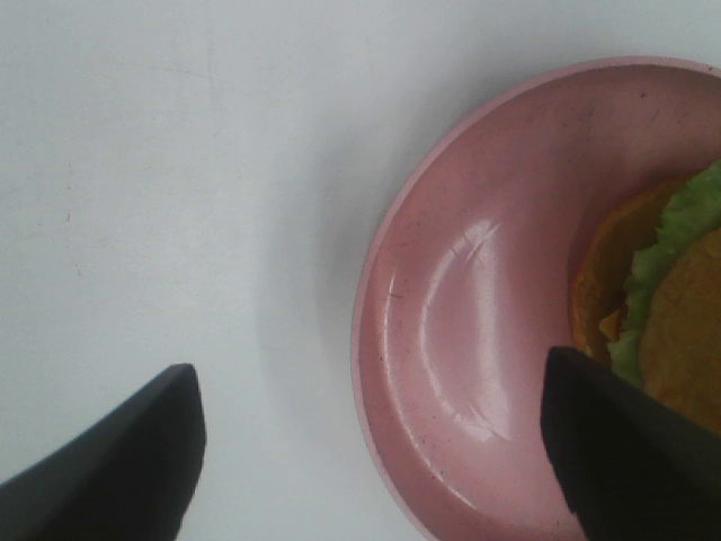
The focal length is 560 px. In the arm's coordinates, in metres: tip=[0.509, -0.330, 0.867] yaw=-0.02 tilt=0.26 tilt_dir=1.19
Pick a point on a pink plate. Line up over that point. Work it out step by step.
Pink plate: at (473, 293)
Going straight down, the gripper lands at: (330, 294)
Gap right in the picture ≈ 0.059 m
Gap up in the picture ≈ 0.000 m
Picture right, in the arm's axes = (cos(yaw), sin(yaw)) = (cos(-0.02), sin(-0.02)) = (1.000, -0.020)
Picture up, in the arm's axes = (-sin(yaw), cos(yaw)) = (0.020, 1.000)
Move = gap right × picture right + gap up × picture up = 0.059 × (1.000, -0.020) + 0.000 × (0.020, 1.000) = (0.059, -0.001) m
Target = tip + move = (0.509, -0.330) + (0.059, -0.001) = (0.568, -0.331) m
Distance to move = √(0.059² + (-0.001)²) = 0.059 m
Lined up to begin with (within 0.02 m)? 0.059 ≥ 0.02, so no
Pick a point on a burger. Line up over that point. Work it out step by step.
Burger: at (676, 306)
Going straight down, the gripper lands at: (330, 294)
Gap right in the picture ≈ 0.099 m
Gap up in the picture ≈ 0.010 m (as if seen from straight overhead; perspective puts the point's pixel below the landing spot)
Picture right, in the arm's axes = (cos(yaw), sin(yaw)) = (cos(-0.02), sin(-0.02)) = (1.000, -0.020)
Picture up, in the arm's axes = (-sin(yaw), cos(yaw)) = (0.020, 1.000)
Move = gap right × picture right + gap up × picture up = 0.099 × (1.000, -0.020) + 0.010 × (0.020, 1.000) = (0.099, 0.008) m
Target = tip + move = (0.509, -0.330) + (0.099, 0.008) = (0.608, -0.322) m
Distance to move = √(0.099² + 0.008²) = 0.099 m
Lined up to begin with (within 0.02 m)? 0.099 ≥ 0.02, so no
